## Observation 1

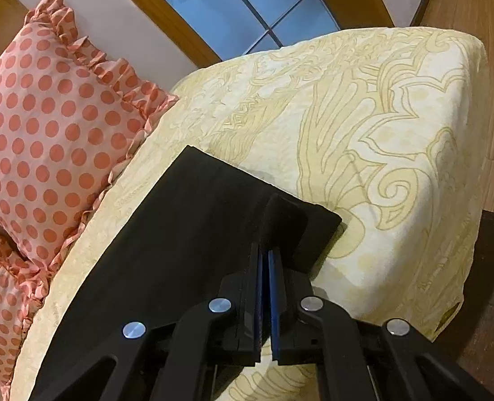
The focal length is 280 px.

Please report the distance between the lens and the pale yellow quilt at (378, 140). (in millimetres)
130
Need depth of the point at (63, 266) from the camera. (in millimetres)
402
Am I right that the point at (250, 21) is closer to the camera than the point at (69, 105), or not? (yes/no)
No
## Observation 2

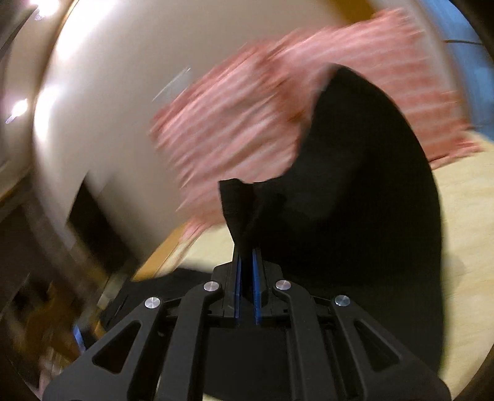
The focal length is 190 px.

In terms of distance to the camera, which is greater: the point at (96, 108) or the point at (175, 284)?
point at (96, 108)
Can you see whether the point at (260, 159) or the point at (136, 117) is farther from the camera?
point at (136, 117)
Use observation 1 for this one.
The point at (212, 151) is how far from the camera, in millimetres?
239
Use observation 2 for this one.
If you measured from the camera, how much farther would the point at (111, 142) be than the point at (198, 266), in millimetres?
337
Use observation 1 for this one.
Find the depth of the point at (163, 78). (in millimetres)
611
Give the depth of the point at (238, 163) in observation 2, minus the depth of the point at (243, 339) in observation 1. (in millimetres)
418
